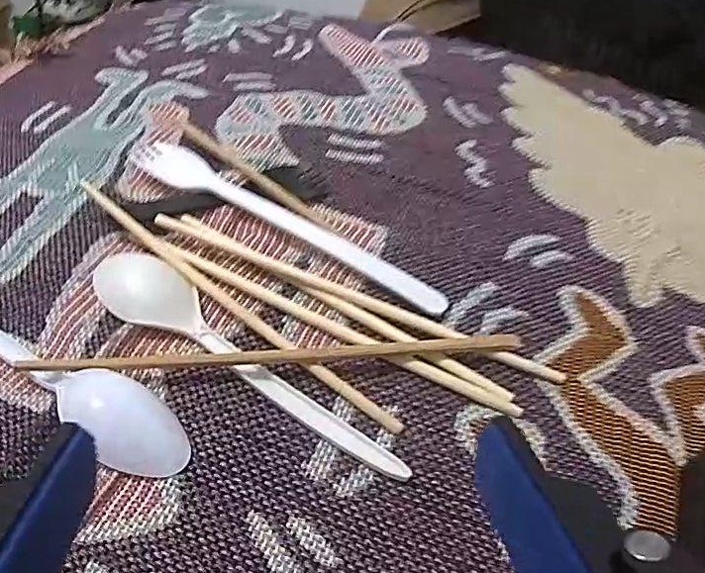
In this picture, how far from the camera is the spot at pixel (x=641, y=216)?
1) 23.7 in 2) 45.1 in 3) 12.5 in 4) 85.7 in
3
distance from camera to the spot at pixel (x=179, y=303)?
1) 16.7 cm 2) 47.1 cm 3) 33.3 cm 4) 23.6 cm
4
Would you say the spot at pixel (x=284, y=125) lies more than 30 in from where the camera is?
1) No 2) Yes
1
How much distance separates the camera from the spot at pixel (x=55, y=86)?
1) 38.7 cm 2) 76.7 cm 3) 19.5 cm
1
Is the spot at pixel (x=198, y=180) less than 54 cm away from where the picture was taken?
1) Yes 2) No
1
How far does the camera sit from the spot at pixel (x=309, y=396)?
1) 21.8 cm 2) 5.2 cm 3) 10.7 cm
1
